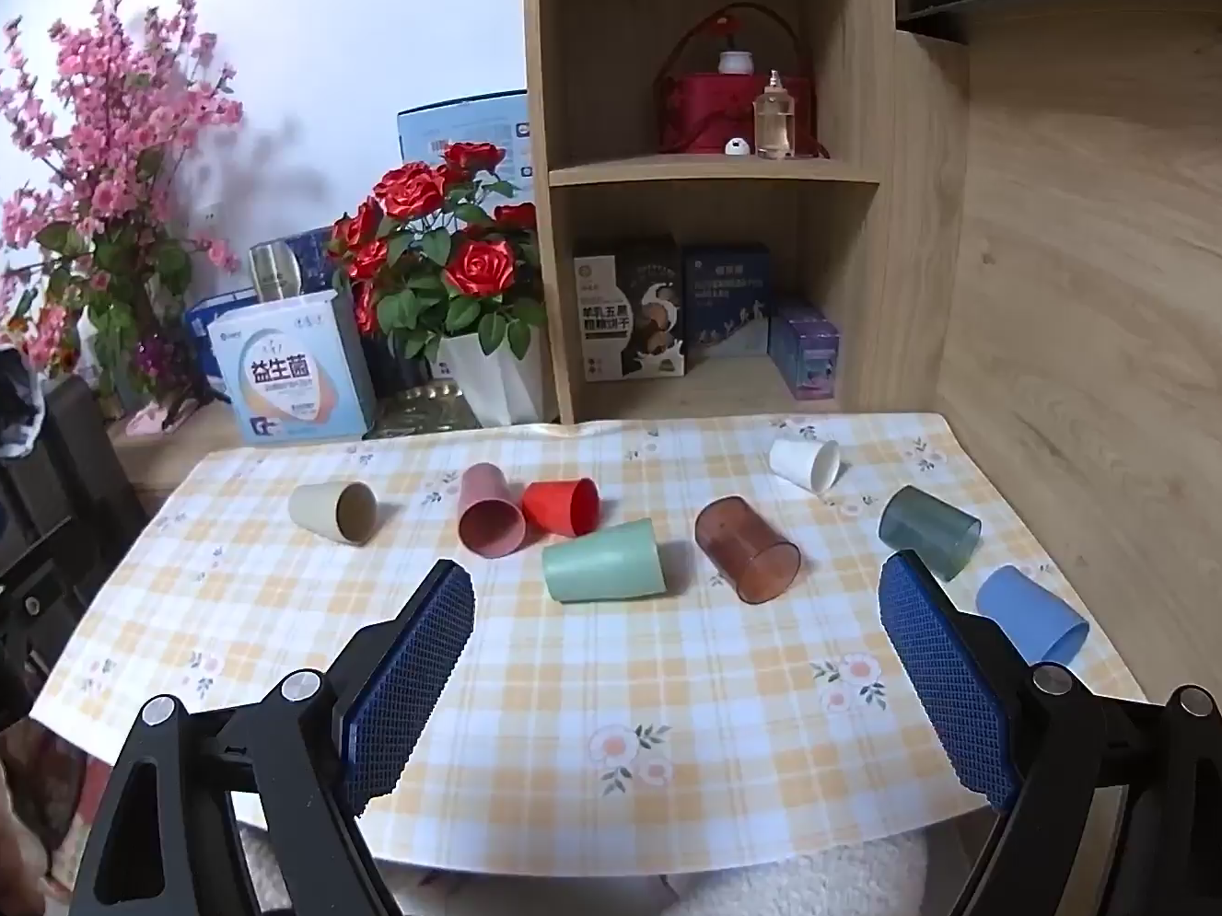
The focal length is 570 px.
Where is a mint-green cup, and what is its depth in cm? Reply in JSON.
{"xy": [606, 564], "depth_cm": 48.7}
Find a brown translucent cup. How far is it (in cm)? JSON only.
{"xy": [750, 552], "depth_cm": 48.4}
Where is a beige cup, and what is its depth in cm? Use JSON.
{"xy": [340, 511], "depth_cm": 55.5}
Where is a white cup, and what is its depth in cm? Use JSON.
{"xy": [810, 465], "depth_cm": 62.5}
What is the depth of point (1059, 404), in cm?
50.8
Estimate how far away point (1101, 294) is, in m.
0.42
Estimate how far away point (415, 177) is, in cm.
61.4
